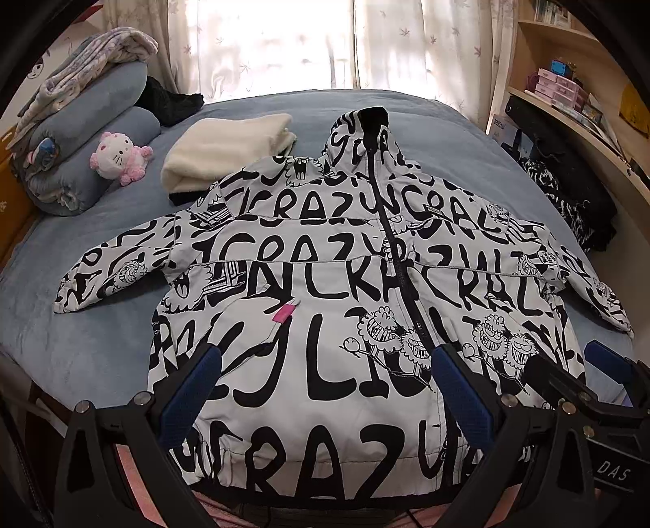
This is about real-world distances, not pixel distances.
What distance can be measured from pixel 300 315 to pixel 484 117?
1535 millimetres

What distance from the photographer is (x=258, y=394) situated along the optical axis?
20.9 cm

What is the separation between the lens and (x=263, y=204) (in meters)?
0.44

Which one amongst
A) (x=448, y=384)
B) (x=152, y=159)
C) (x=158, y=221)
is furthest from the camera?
(x=152, y=159)

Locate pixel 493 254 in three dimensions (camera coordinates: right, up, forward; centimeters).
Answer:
(29.0, 3.6, 35.6)

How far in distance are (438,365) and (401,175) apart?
1.613ft

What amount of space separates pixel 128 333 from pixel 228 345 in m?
0.19

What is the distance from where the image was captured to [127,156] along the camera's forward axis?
546 mm

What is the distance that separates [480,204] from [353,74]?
3.660 ft

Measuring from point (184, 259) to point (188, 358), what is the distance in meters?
0.16

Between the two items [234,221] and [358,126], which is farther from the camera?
[358,126]

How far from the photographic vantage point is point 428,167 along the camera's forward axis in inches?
21.69

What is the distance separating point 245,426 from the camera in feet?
0.64

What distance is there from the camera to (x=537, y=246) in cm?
34.7

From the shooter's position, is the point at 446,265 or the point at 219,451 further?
the point at 446,265

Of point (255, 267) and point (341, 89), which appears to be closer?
point (255, 267)

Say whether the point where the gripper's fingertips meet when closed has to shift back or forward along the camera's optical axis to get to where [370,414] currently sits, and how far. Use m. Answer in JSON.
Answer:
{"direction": "forward", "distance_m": 0.069}

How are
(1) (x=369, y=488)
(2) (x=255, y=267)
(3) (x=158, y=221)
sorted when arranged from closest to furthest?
(1) (x=369, y=488)
(2) (x=255, y=267)
(3) (x=158, y=221)

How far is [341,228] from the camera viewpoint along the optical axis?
41.8cm

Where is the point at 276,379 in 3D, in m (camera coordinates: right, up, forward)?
(-0.045, -0.098, 0.220)

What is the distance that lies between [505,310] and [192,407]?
0.37 meters

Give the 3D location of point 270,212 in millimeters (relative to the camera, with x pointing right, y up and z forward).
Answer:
(-96, 114, 435)

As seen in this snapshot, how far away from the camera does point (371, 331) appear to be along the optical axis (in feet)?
0.86

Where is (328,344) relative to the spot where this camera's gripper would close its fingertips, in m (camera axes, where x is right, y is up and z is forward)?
(0.004, -0.034, 0.113)

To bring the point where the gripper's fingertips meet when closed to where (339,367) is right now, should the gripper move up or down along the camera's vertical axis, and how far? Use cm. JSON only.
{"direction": "down", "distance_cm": 5.3}

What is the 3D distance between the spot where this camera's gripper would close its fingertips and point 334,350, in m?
0.12

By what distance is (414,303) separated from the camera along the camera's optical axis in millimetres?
299
